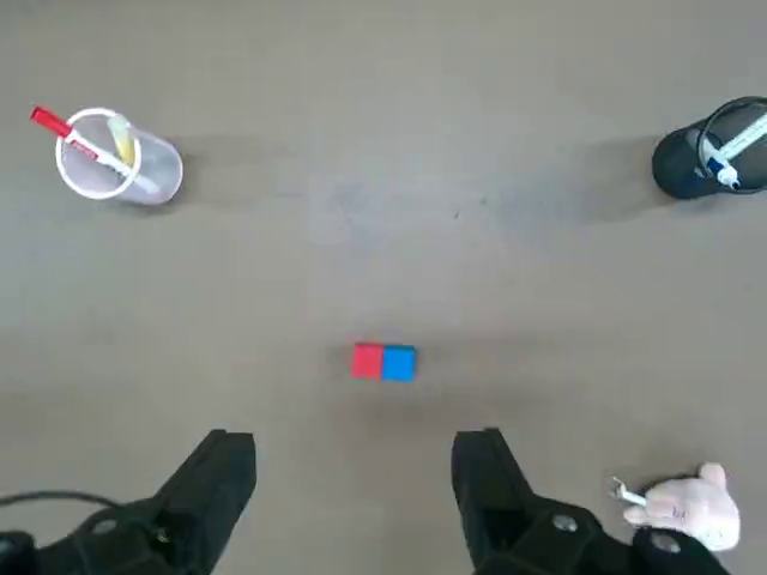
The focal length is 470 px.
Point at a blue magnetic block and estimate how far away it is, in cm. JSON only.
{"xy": [398, 368], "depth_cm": 53.1}
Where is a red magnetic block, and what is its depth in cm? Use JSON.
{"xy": [368, 353], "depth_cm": 53.2}
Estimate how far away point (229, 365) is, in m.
0.58
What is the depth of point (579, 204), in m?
0.54
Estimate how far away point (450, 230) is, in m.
0.55
